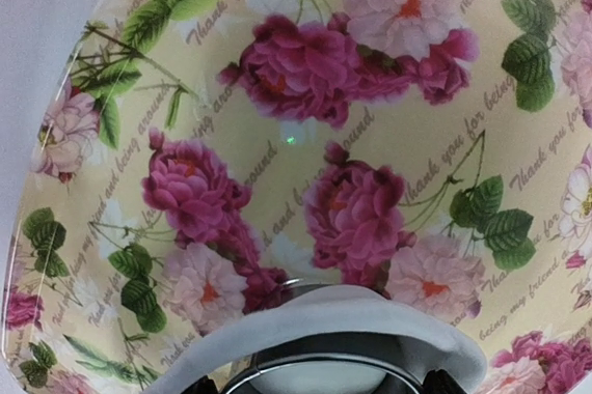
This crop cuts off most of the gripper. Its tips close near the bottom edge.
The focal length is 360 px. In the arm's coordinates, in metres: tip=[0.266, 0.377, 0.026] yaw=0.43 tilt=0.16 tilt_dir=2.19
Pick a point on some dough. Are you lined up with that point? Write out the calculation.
Dough: pixel (332, 318)
Going straight down, the gripper lands at: (333, 337)
Offset right in the image ≈ 0.000 m
Offset up in the image ≈ 0.022 m
Image right, in the arm's axes = (cos(yaw), sin(yaw)) = (cos(0.43), sin(0.43)) = (0.909, 0.417)
Image up, in the arm's axes = (-sin(yaw), cos(yaw)) = (-0.417, 0.909)
Move = offset right · image right + offset up · image up = 0.000 · (0.909, 0.417) + 0.022 · (-0.417, 0.909) = (-0.009, 0.020) m
Target = tip + move = (0.266, 0.377) + (-0.009, 0.020) = (0.257, 0.397) m
Length of the move = √((-0.009)² + 0.020²) = 0.022 m
Lined up (within 0.02 m)? 0.022 ≥ 0.02, so no
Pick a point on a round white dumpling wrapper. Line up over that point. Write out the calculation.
Round white dumpling wrapper: pixel (318, 384)
Going straight down, the gripper lands at: (333, 337)
Offset right in the image ≈ -0.005 m
Offset up in the image ≈ -0.016 m
Image right, in the arm's axes = (cos(yaw), sin(yaw)) = (cos(0.43), sin(0.43)) = (0.909, 0.417)
Image up, in the arm's axes = (-sin(yaw), cos(yaw)) = (-0.417, 0.909)
Move = offset right · image right + offset up · image up = -0.005 · (0.909, 0.417) + (-0.016) · (-0.417, 0.909) = (0.002, -0.017) m
Target = tip + move = (0.266, 0.377) + (0.002, -0.017) = (0.268, 0.360) m
Length of the move = √(0.002² + (-0.017)²) = 0.017 m
Lined up before the move (within 0.02 m)? 0.017 < 0.02, so yes
